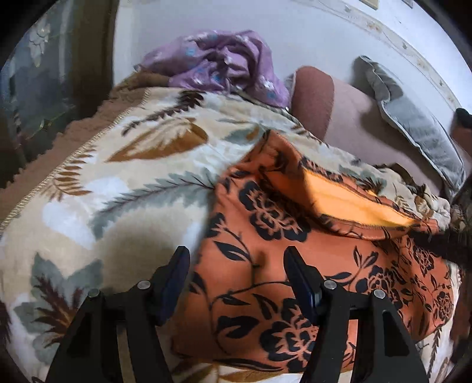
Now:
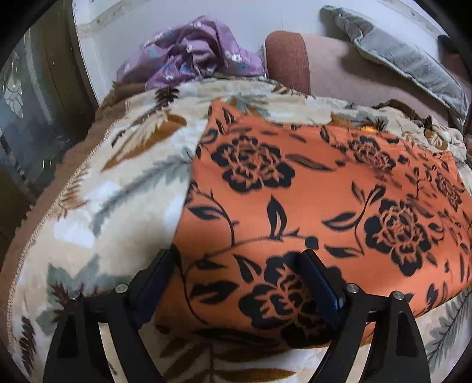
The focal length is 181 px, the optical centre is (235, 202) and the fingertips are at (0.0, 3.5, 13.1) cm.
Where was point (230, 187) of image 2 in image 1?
[254, 230]
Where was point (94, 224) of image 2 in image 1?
[95, 224]
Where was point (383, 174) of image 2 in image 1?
[378, 241]
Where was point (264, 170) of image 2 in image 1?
[286, 219]
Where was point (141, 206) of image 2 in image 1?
[153, 220]
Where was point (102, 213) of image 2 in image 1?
[105, 213]
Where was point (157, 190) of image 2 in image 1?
[173, 209]
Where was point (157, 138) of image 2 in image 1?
[177, 147]
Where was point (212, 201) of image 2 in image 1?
[238, 241]
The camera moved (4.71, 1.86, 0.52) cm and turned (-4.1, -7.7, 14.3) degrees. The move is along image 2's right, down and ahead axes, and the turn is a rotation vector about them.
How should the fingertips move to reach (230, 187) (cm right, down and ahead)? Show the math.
Same point in image 1: (254, 230)
Lens distortion: small
Corrected for the turn = (254, 230) rotated by (4.1, 7.7, -14.3) degrees = (284, 209)
Parallax in x = 284 - 230 = 54 px
Pixels from centre = 284 - 235 = 49 px
Depth = (focal length × move right - pixels from centre × move ahead) / parallax = (181 × 4.71 - 49 × 0.52) / 54 = (852.51 - 25.48) / 54 = 827.03 / 54 = 15.3 cm
Right of the camera = (x - centre x) × depth / focal length = (230 - 235) × 15.3 / 181 = -0.4 cm
Down from the camera = (y - centre y) × depth / focal length = (187 - 202) × 15.3 / 181 = -1.3 cm
From the fingertips = (right, down, depth) - fingertips = (-0.4, -1.3, 15.3) - (0.0, 3.5, 13.1) = (-0.4, -4.8, 2.2) cm
Between the fingers? no
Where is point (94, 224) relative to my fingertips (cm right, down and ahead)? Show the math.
Same point in image 1: (95, 224)
Lens distortion: too large to triangulate
Depth ≈ 16.8 cm
Right of the camera ≈ -16.9 cm
Down from the camera ≈ 2.7 cm
From the fingertips = (right, down, depth) - fingertips = (-16.9, 2.7, 16.8) - (0.0, 3.5, 13.1) = (-16.9, -0.8, 3.7) cm
Between the fingers? no
